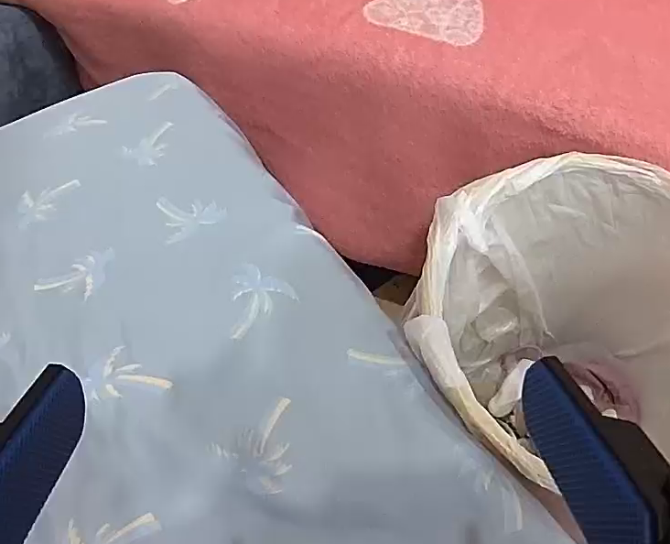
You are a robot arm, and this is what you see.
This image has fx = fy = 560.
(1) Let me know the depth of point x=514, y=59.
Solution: 409 millimeters
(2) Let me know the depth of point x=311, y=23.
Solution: 446 millimeters
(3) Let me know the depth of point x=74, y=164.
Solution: 404 millimeters
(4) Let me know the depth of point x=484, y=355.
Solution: 487 millimeters
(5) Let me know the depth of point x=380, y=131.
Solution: 459 millimeters
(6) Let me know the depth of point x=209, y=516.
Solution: 243 millimeters
